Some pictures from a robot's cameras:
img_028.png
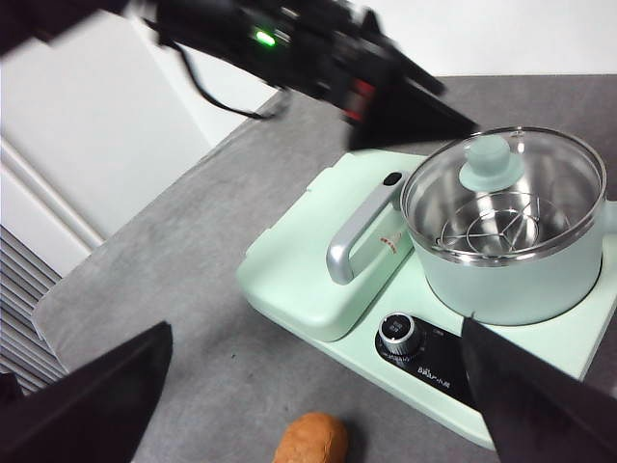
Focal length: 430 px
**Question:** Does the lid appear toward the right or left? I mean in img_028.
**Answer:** right

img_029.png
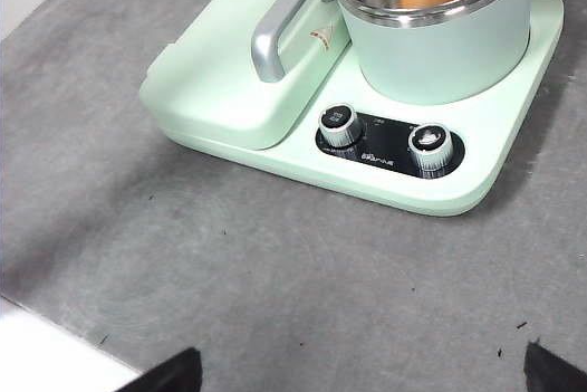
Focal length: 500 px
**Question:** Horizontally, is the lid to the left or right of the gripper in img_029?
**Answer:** left

